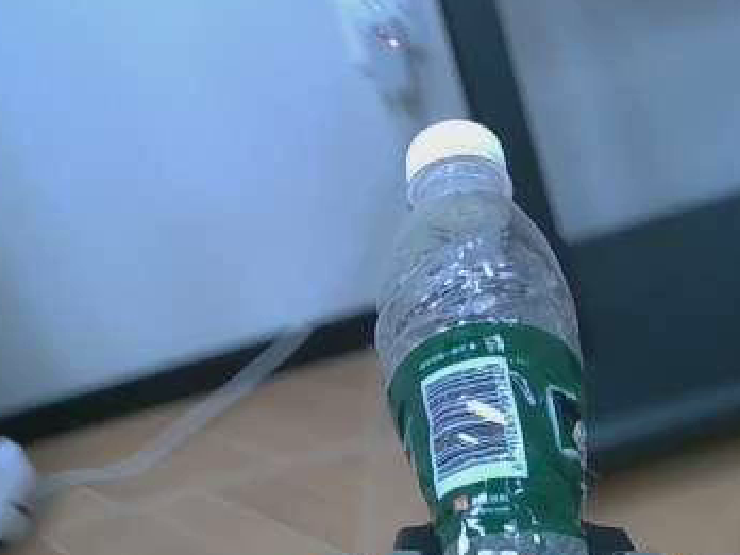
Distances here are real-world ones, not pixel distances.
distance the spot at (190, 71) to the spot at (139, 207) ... 183mm
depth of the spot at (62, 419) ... 1195mm
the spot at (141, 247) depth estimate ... 1109mm
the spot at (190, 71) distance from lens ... 1029mm
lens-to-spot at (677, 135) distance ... 1022mm
